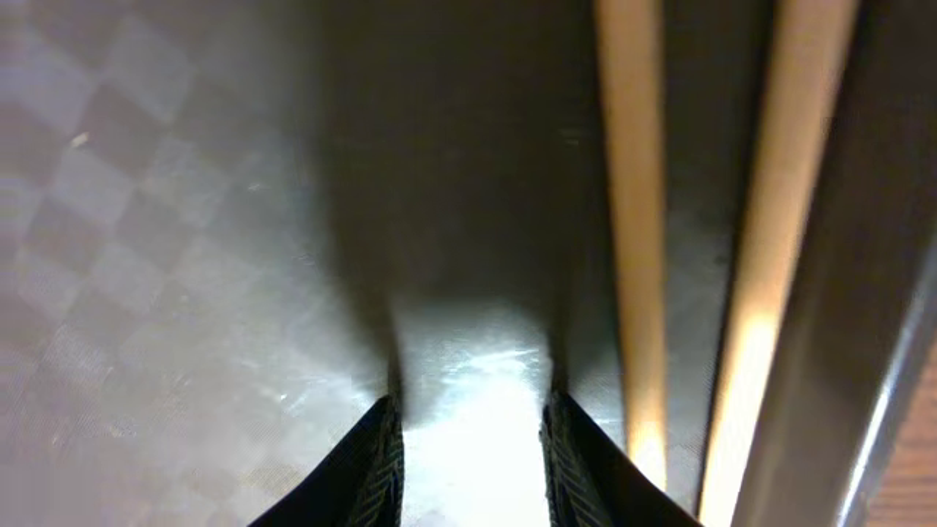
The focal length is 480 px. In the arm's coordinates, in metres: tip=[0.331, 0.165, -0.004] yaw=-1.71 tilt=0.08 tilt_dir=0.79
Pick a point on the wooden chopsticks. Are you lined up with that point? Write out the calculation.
Wooden chopsticks: at (633, 220)
Going straight down, the gripper lands at: (464, 417)
Offset right in the image ≈ 0.028 m
Offset up in the image ≈ 0.044 m
Image right, in the arm's axes = (cos(yaw), sin(yaw)) = (cos(-1.71), sin(-1.71)) = (-0.139, -0.990)
Image up, in the arm's axes = (-sin(yaw), cos(yaw)) = (0.990, -0.139)
Move = offset right * image right + offset up * image up = 0.028 * (-0.139, -0.990) + 0.044 * (0.990, -0.139) = (0.040, -0.034) m
Target = tip + move = (0.331, 0.165) + (0.040, -0.034) = (0.371, 0.131) m
Length of the move = sqrt(0.040^2 + (-0.034)^2) = 0.052 m
Lined up (within 0.02 m)? 0.052 >= 0.02, so no
